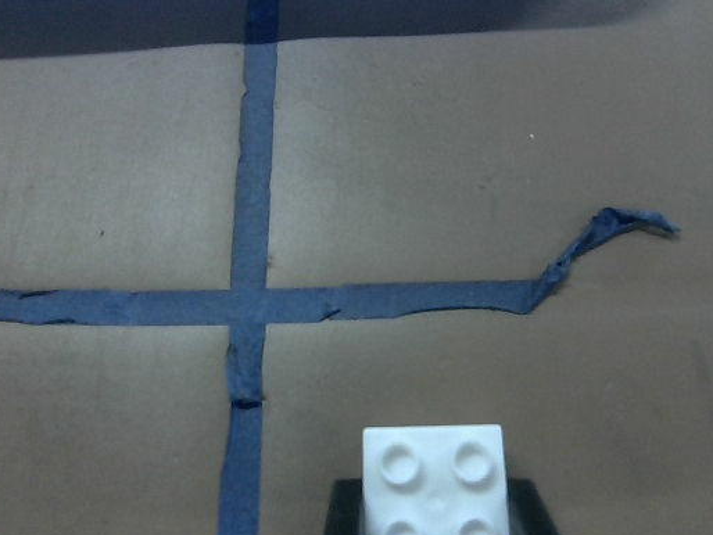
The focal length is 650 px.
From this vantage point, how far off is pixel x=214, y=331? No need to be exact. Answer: About 7 in
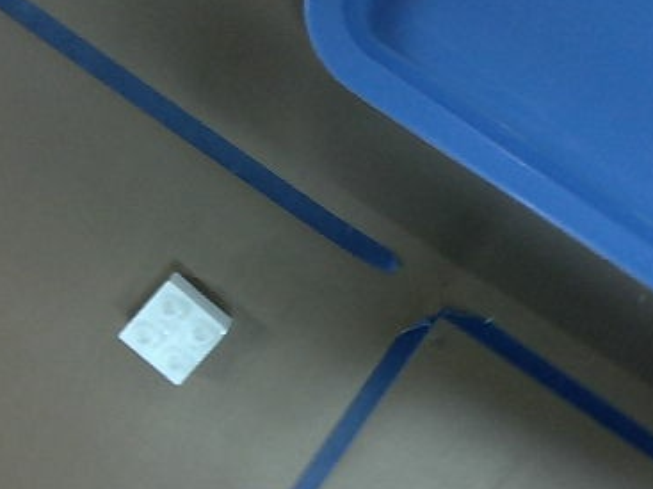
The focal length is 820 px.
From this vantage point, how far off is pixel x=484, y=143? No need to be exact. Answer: About 12 in
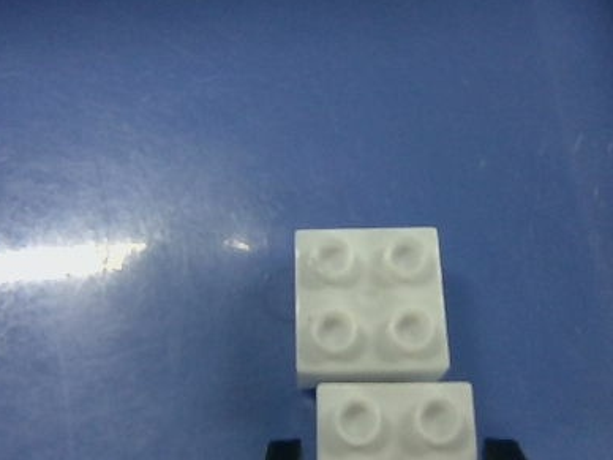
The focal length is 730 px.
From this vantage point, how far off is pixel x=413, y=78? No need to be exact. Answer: About 8 in
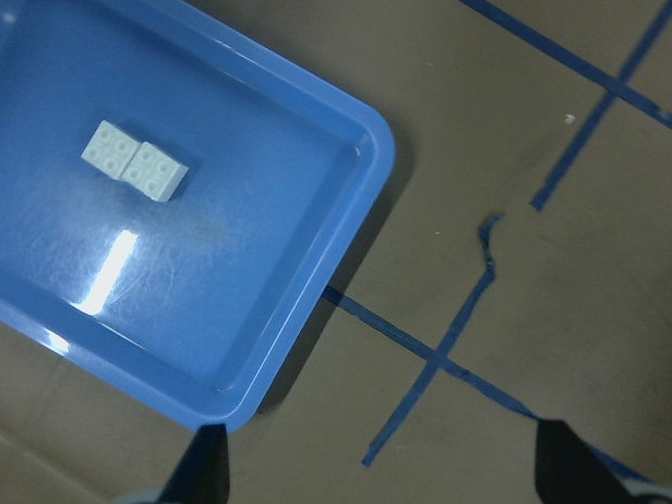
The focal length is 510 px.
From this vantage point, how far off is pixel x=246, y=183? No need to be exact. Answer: About 15 in
